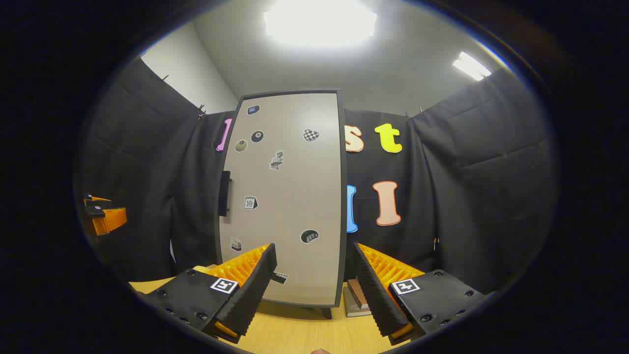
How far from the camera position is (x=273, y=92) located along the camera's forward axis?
0.502 meters

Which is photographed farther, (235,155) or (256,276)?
(235,155)

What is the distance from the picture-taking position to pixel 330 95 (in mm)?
469

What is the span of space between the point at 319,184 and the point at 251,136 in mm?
278

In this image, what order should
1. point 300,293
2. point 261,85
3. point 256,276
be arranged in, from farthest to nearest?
1. point 261,85
2. point 300,293
3. point 256,276

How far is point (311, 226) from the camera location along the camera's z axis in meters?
0.385

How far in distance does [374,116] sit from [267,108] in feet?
3.133

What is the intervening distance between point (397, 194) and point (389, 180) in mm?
115

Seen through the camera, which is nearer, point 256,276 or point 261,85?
point 256,276

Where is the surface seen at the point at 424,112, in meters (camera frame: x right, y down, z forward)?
(0.758, -0.539, 0.801)

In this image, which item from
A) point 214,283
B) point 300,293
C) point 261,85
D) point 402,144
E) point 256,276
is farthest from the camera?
point 261,85

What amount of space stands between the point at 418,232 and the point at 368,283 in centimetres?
85.0

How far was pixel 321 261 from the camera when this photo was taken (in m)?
0.364

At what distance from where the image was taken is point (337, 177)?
401 mm

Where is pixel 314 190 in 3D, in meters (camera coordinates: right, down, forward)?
(-0.002, 0.028, 0.403)

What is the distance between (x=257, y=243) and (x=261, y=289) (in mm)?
340

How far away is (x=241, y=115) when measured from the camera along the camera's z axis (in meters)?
0.481

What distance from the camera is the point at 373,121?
111.0cm

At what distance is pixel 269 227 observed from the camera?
395mm

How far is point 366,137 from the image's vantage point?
43.16 inches

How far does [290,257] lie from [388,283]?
14.19 inches

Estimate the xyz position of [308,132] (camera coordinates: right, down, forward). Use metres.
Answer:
(-0.020, -0.160, 0.440)
